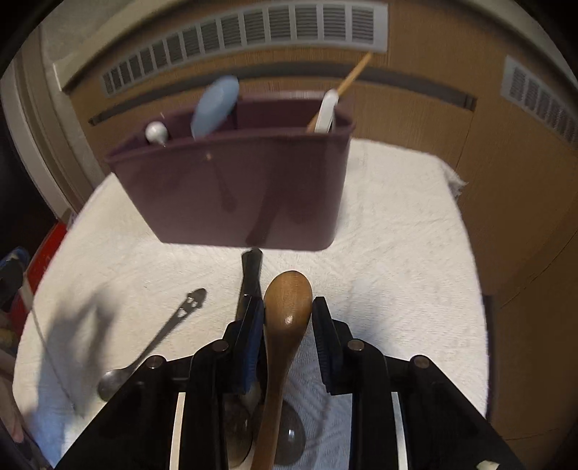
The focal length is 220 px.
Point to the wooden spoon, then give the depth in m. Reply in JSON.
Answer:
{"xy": [287, 307], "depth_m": 0.115}

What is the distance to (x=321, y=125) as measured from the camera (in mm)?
147

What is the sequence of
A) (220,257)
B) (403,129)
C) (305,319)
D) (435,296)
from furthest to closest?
(403,129) > (220,257) > (435,296) > (305,319)

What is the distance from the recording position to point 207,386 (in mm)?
54

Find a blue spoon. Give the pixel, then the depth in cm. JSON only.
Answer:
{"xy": [215, 106], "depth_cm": 14.8}

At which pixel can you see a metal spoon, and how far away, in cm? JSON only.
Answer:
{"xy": [155, 340], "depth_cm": 14.1}

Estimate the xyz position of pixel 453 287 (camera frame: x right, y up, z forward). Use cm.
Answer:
(14.2, -3.6, 14.9)

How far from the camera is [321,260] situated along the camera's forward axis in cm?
17.7

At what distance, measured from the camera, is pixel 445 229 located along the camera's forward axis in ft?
0.615

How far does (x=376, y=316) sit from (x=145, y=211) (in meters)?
0.206

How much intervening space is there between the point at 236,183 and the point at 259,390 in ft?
0.426

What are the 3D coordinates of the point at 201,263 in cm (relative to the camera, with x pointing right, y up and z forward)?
(-7.6, -1.6, 18.4)

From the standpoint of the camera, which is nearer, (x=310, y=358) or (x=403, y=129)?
(x=310, y=358)

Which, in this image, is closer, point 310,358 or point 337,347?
point 337,347

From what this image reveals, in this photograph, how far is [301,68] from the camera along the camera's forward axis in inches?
9.79

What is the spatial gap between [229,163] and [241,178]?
13 millimetres

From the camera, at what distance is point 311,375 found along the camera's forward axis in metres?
0.124

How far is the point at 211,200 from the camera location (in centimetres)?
14.8

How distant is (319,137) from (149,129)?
0.547 ft

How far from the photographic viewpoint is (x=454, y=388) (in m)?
0.047

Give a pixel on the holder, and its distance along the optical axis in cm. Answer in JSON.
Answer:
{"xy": [238, 188], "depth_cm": 13.7}

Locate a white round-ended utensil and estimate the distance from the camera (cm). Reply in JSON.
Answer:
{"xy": [156, 132], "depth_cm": 16.1}
